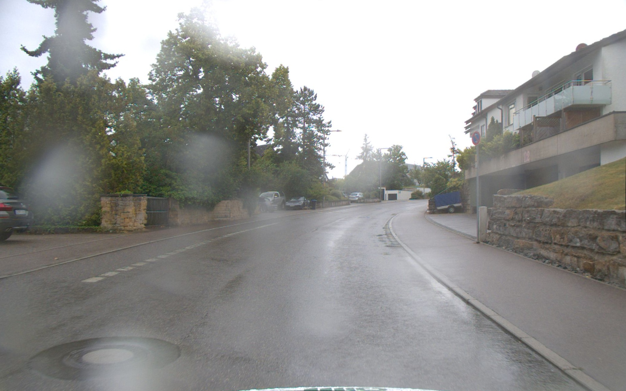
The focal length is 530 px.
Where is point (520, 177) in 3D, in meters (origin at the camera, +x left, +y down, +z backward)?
(-13.84, -0.99, -36.09)

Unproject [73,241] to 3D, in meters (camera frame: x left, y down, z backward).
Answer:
(7.05, 1.35, -15.19)

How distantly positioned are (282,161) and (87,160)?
4289cm

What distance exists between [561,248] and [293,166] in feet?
153

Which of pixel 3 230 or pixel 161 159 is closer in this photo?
pixel 3 230

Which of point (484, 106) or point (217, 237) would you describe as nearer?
point (217, 237)

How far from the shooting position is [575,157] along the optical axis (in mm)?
24988

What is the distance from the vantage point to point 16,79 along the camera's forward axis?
64.8 feet

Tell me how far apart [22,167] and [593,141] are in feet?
67.7

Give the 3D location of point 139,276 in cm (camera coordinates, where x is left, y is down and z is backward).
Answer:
(327, 147, -962)

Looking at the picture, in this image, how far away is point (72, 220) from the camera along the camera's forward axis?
18803 mm

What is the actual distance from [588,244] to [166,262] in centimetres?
869

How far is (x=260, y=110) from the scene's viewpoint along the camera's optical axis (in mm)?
25625

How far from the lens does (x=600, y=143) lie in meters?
19.4

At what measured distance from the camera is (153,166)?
2324cm

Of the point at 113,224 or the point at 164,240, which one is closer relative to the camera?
the point at 164,240

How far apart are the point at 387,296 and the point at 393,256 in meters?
5.52

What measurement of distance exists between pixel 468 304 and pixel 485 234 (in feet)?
31.3

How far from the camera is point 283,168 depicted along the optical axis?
2299 inches

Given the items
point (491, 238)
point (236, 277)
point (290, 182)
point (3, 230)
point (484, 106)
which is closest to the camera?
point (236, 277)

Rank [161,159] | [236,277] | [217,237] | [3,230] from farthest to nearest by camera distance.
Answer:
[161,159], [217,237], [3,230], [236,277]

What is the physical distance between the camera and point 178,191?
911 inches

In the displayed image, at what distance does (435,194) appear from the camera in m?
44.1
